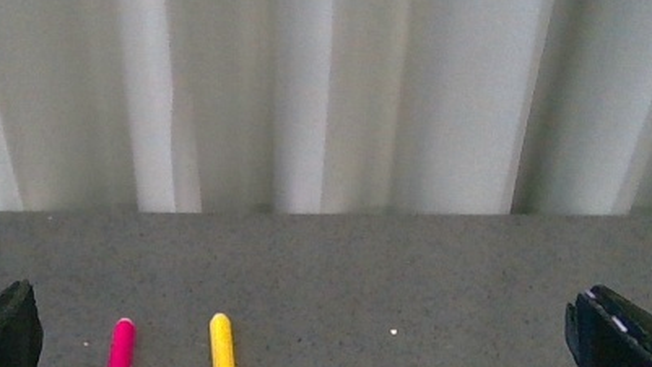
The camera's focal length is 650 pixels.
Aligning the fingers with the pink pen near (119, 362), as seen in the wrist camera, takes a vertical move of 29.4 cm down.
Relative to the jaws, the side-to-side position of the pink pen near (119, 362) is 9.7 cm to the left.
